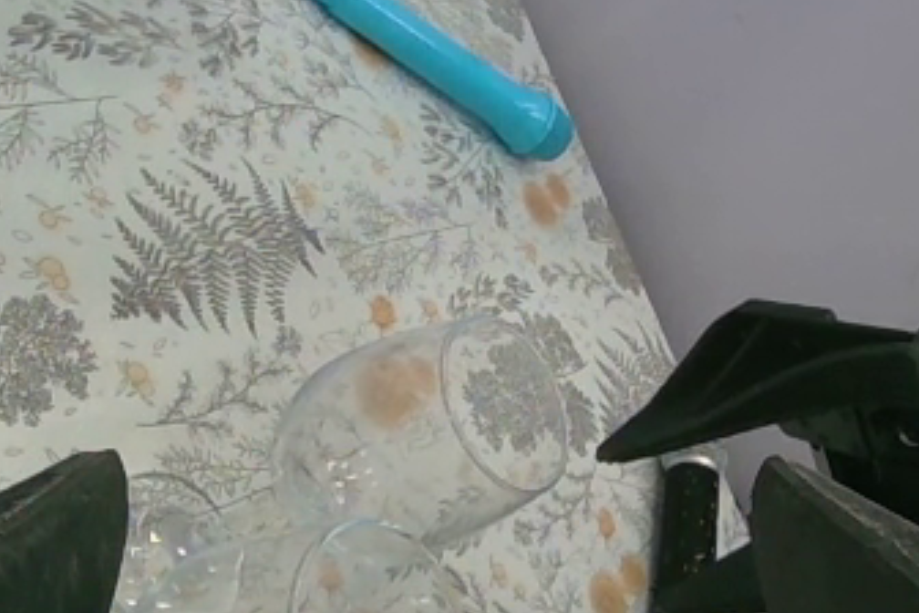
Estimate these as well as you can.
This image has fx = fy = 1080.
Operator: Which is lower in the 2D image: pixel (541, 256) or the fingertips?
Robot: In the 2D image, the fingertips appear lower than pixel (541, 256).
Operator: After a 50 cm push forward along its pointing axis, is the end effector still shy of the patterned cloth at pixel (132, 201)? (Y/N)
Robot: N
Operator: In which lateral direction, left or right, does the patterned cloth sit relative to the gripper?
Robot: Left, no doubt.
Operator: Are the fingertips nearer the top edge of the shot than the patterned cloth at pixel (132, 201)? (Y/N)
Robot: N.
